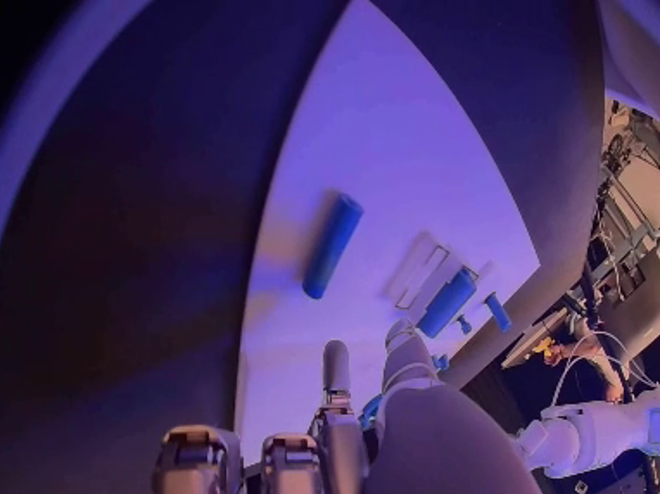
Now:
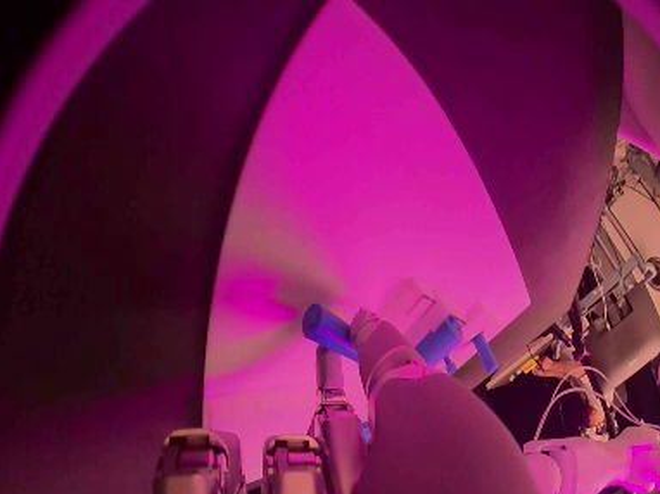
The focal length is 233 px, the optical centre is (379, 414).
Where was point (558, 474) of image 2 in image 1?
[577, 437]
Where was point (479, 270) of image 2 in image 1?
[488, 227]
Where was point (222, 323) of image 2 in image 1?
[264, 270]
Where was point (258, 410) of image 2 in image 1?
[289, 366]
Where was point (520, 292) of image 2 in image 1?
[530, 255]
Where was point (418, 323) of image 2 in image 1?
[434, 276]
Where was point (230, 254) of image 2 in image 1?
[277, 204]
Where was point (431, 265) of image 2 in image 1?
[444, 220]
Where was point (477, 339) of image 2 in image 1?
[491, 299]
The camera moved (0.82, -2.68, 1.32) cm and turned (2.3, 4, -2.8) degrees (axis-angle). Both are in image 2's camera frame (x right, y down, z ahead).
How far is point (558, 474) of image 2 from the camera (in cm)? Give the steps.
Match in image 1: (577, 437)
Lens distortion: too large to triangulate
Depth ≈ 34.9 cm
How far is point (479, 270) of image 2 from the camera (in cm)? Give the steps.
Match in image 1: (488, 227)
Lens distortion: too large to triangulate
Depth ≈ 16.6 cm
